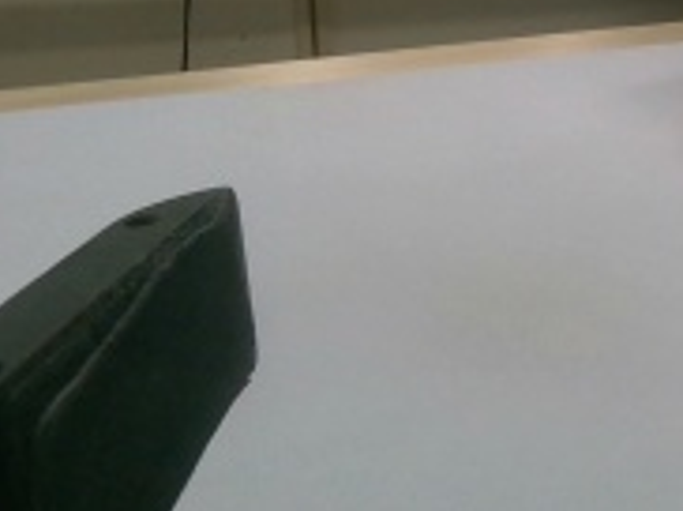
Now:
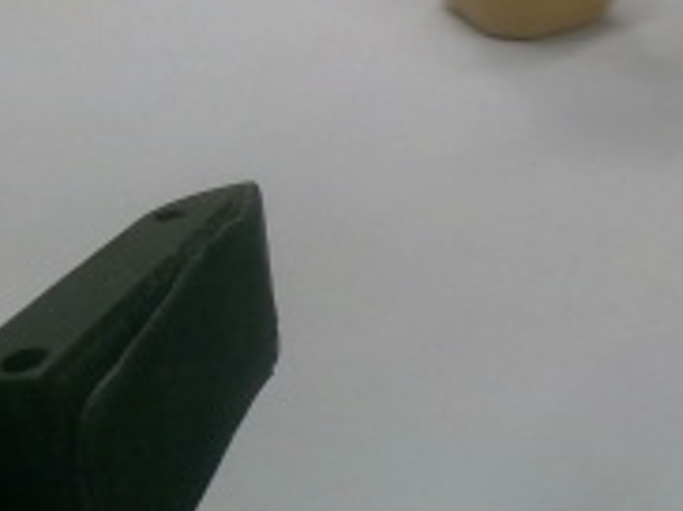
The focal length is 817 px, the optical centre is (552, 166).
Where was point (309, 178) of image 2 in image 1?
[586, 260]
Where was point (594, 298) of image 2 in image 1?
out of view
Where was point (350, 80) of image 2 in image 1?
[625, 181]
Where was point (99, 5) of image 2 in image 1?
[419, 98]
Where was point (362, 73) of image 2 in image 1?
[635, 175]
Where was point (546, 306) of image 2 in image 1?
out of view
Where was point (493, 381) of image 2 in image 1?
out of view
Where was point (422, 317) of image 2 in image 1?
out of view
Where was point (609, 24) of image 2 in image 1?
out of view
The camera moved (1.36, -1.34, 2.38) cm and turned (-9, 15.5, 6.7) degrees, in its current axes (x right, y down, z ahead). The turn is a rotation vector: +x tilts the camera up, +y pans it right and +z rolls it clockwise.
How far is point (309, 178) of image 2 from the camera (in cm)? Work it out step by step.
Same point in image 1: (586, 260)
Lens distortion: small
Without the rotation = (586, 260) rotated by (9, -15.5, -6.7) degrees = (366, 140)
Shift in x = 366 − 309 = 57 px
Pixels from centre = 366 − 552 = -186 px
Depth = (focal length × move right − pixels from centre × move ahead) ÷ shift = (817 × 1.36 − (-186) × 2.38) ÷ 57 = (1111.12 − (-442.68)) ÷ 57 = 1553.8 ÷ 57 = 27.3 cm
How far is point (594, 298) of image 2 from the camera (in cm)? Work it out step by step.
Same point in image 1: out of view, so can't triangulate
Depth by eye ≈ 23.8 cm
